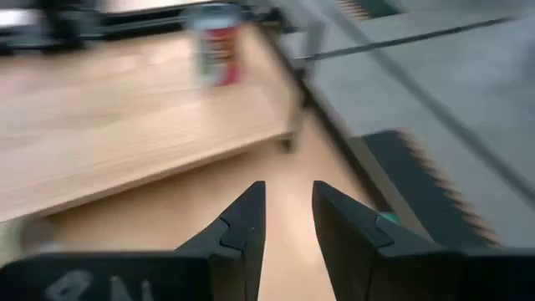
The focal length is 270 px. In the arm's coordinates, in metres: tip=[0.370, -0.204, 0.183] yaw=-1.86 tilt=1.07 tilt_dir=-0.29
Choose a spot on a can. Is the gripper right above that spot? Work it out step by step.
Can: pixel (214, 17)
Going straight down, the gripper lands: below the picture
Offset right in the picture ≈ -0.078 m
Offset up in the picture ≈ 0.284 m
Picture right, in the arm's axes = (cos(yaw), sin(yaw)) = (cos(-1.86), sin(-1.86)) = (-0.285, -0.958)
Picture up, in the arm's axes = (-sin(yaw), cos(yaw)) = (0.958, -0.285)
Move = offset right * picture right + offset up * picture up = -0.078 * (-0.285, -0.958) + 0.284 * (0.958, -0.285) = (0.294, -0.006) m
Goal = tip + move = (0.370, -0.204) + (0.294, -0.006) = (0.664, -0.210) m
Length of the move = sqrt(0.294^2 + (-0.006)^2) = 0.294 m
Lined up (within 0.02 m)? 0.294 >= 0.02, so no
